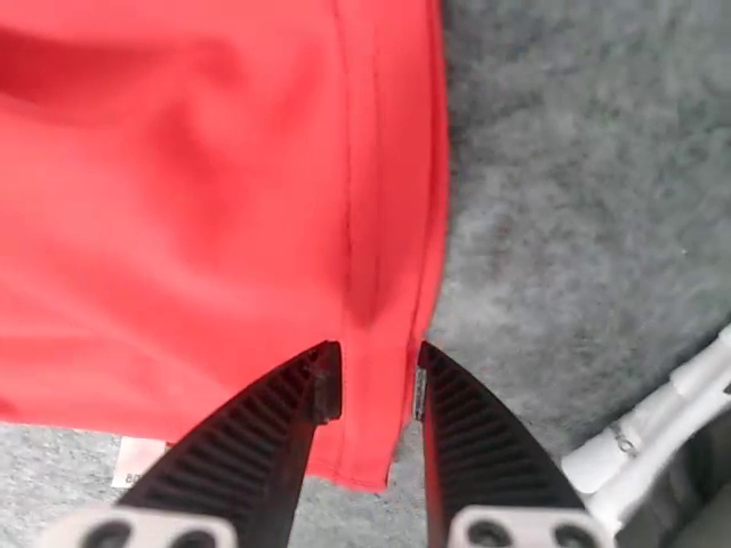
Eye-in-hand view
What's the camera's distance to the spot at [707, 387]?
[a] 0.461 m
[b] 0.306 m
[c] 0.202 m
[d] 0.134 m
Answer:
d
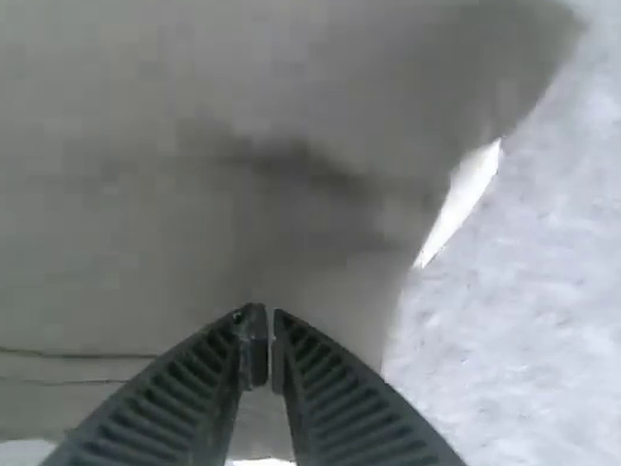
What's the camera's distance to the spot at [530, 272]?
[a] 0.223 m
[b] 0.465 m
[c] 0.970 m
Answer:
a
